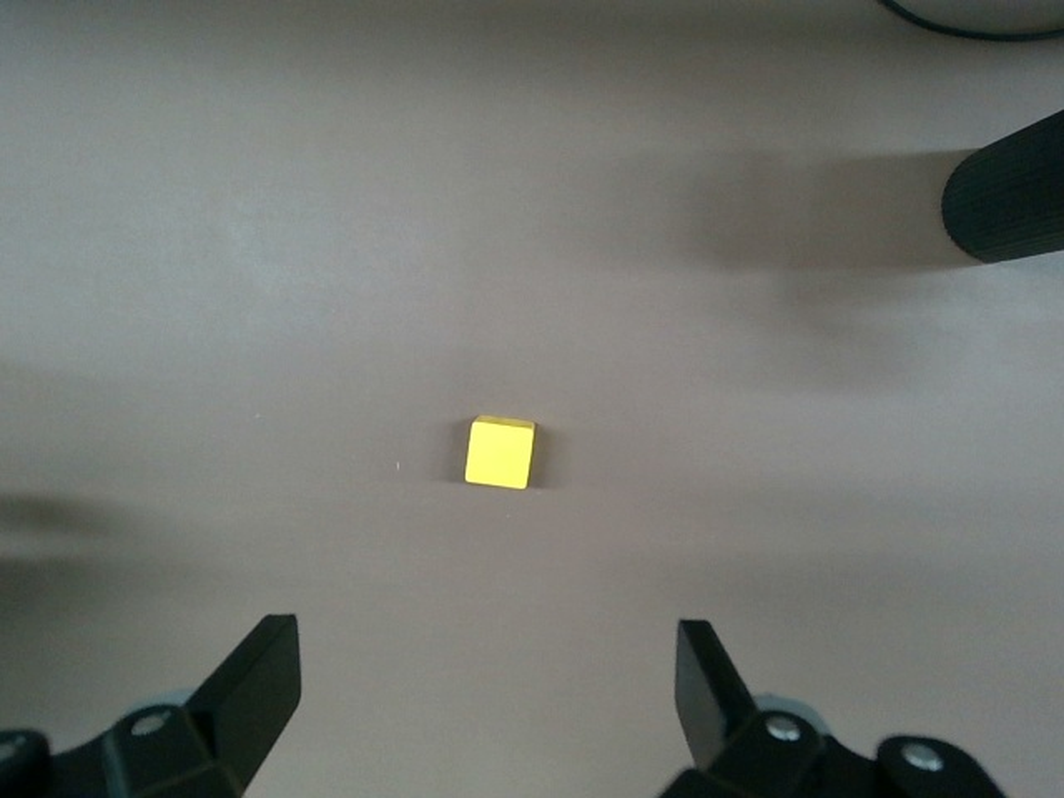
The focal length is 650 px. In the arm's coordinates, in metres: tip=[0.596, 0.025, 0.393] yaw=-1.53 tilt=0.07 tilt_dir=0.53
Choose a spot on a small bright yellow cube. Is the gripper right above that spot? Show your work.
Small bright yellow cube: at (501, 441)
Where the gripper would land: (533, 451)
Offset right in the picture ≈ -0.025 m
Offset up in the picture ≈ 0.008 m
Picture right, in the arm's axes = (cos(yaw), sin(yaw)) = (cos(-1.53), sin(-1.53)) = (0.041, -0.999)
Picture up, in the arm's axes = (-sin(yaw), cos(yaw)) = (0.999, 0.041)
Move = offset right · picture right + offset up · picture up = -0.025 · (0.041, -0.999) + 0.008 · (0.999, 0.041) = (0.007, 0.025) m
Goal = tip + move = (0.596, 0.025) + (0.007, 0.025) = (0.603, 0.050) m
Length of the move = √(0.007² + 0.025²) = 0.026 m
Lined up (within 0.02 m)? 0.026 ≥ 0.02, so no
